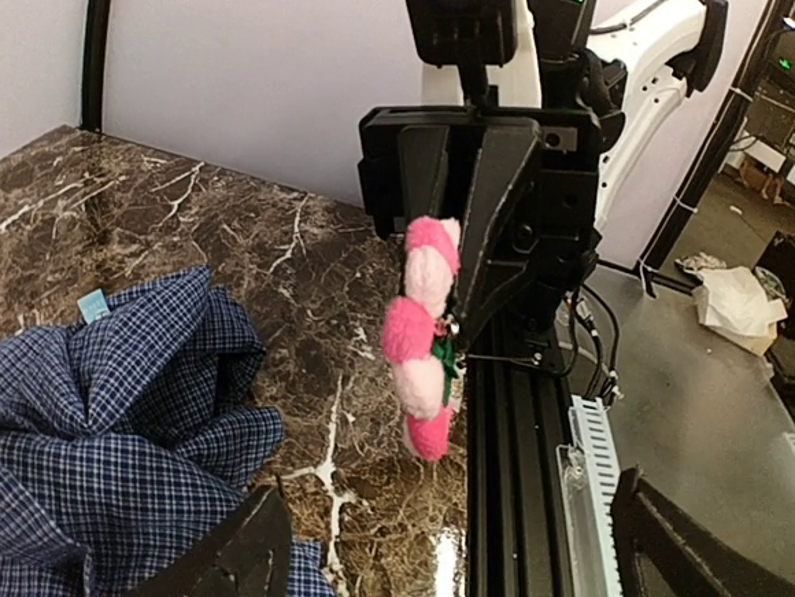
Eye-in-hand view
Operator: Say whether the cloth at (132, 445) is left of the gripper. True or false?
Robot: True.
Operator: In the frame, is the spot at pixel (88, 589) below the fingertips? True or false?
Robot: True.
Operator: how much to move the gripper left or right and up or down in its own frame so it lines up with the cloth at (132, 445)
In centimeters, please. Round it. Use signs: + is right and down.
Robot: (-16, 8)
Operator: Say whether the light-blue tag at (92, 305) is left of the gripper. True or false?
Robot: True.
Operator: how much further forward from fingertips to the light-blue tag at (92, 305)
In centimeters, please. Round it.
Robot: 16
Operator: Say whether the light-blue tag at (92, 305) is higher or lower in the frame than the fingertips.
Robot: Higher.
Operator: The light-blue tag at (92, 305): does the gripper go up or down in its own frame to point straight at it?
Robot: down
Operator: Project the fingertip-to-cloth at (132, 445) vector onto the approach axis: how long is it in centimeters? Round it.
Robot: 8
